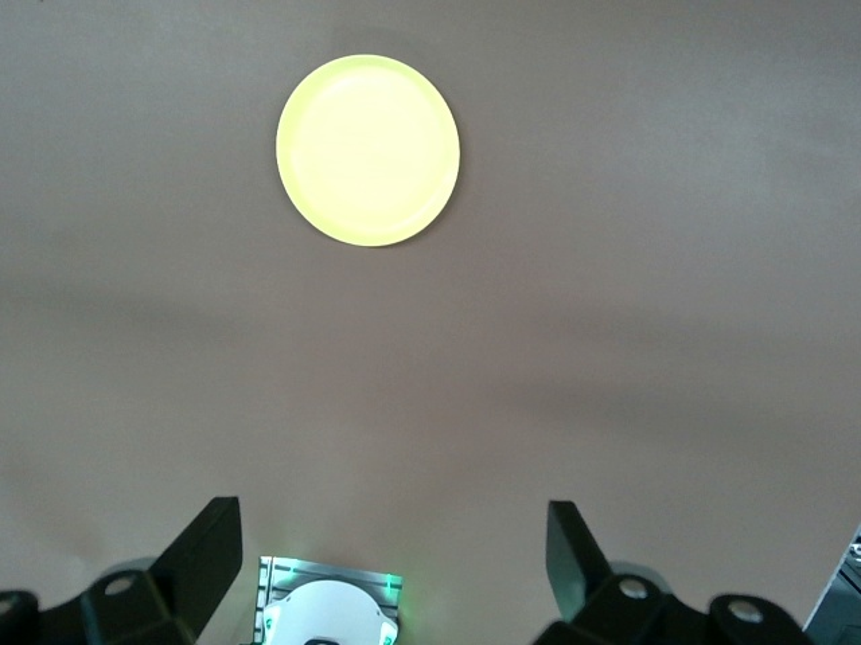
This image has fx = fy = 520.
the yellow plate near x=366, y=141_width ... 18.6 cm.
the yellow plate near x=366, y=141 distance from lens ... 53.5 cm.
